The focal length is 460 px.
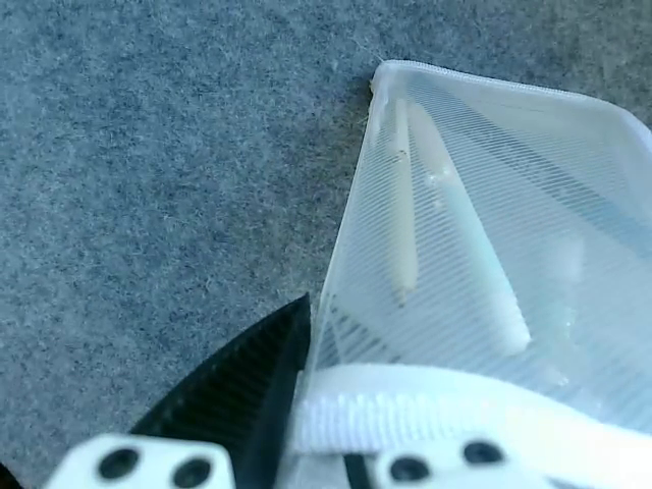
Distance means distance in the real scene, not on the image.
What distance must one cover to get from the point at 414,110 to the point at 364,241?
0.292 feet

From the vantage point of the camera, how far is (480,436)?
76 mm

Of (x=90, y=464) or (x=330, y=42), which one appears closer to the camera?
(x=90, y=464)

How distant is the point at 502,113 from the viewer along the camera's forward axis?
0.897 feet

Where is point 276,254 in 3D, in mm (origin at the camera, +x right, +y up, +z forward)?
(-31, -7, 284)

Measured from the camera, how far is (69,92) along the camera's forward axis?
0.267m

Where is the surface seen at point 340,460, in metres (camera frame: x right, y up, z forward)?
(0.003, -0.042, 0.090)

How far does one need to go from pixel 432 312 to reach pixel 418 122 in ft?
0.346

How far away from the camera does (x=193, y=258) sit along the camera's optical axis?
11.06 inches

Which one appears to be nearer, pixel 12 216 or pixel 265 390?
pixel 265 390

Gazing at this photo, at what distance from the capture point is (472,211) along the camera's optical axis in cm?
24.2

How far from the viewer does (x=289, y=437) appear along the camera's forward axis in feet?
0.325

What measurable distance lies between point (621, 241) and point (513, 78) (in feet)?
0.365

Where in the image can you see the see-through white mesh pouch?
(480,235)

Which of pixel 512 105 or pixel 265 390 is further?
pixel 512 105

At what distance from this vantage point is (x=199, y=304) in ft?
0.928

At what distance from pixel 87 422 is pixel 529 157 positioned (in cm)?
30.6

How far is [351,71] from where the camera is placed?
281 mm
